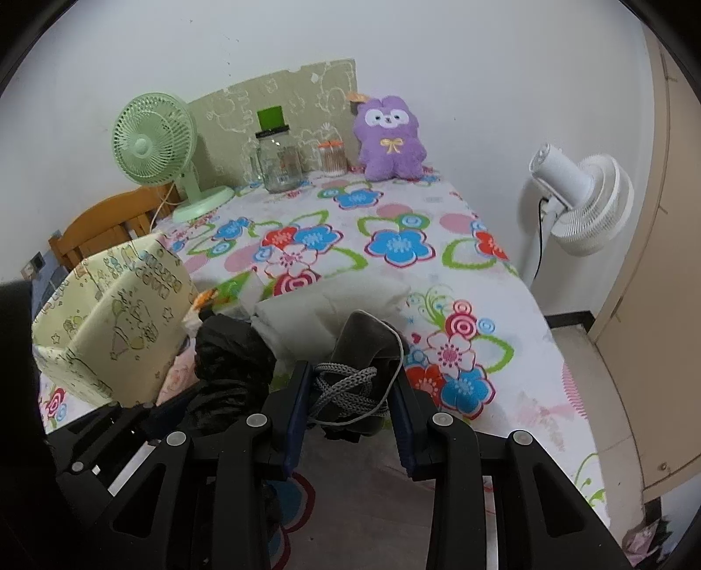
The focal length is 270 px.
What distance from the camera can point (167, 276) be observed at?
0.21m

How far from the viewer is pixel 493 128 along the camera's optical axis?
0.52 metres

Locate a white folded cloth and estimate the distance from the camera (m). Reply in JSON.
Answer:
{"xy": [324, 316], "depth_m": 0.133}

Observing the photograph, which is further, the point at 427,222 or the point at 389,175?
the point at 389,175

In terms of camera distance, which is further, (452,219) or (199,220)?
(199,220)

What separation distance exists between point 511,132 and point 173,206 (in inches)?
38.72

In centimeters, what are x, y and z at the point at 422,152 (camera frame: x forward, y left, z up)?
(48.0, -15.1, 30.4)

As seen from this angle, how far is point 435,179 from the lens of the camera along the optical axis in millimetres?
485

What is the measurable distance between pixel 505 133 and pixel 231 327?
0.76 metres

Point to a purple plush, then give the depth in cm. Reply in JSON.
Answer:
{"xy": [390, 140], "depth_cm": 46.1}

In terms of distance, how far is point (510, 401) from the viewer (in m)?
0.15

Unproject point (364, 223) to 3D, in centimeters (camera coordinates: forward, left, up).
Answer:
(36.3, -2.2, 10.7)

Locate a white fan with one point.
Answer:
(578, 206)

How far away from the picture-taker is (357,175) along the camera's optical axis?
551 mm

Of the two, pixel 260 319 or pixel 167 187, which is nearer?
pixel 260 319

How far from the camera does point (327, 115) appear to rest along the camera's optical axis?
1.762 ft

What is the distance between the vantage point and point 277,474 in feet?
0.21

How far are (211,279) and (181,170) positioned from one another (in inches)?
13.12

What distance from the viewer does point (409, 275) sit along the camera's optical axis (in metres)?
0.27

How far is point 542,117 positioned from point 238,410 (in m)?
0.87

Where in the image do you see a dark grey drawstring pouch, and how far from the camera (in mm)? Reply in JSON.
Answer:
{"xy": [366, 347], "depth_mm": 109}
